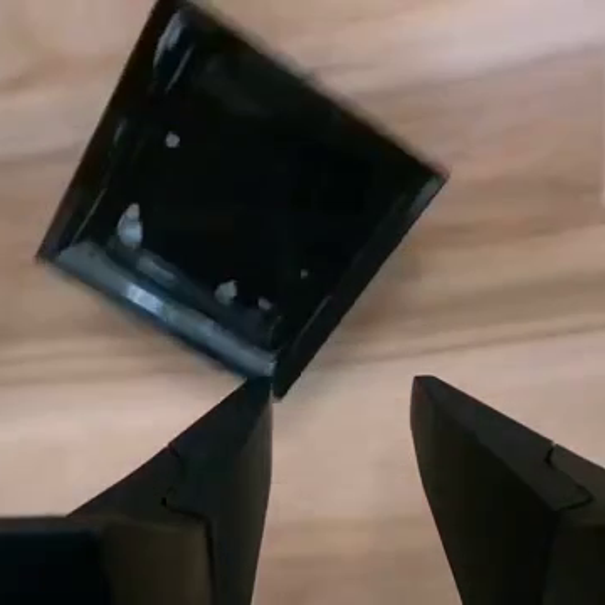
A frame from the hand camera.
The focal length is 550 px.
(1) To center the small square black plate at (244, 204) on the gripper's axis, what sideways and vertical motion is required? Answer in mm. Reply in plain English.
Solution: Go 22 mm to the left and 34 mm up.
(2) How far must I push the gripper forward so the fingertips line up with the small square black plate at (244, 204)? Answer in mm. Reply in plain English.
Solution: That'd be 28 mm.
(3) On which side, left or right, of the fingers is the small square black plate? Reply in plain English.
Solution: Going by the photo, left.
